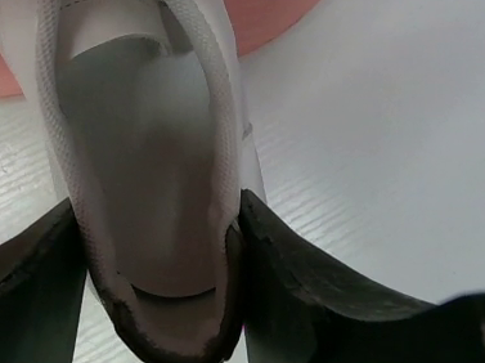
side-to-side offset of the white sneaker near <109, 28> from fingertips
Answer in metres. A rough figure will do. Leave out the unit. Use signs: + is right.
-0.01
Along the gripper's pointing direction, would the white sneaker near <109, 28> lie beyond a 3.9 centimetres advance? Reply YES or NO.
NO
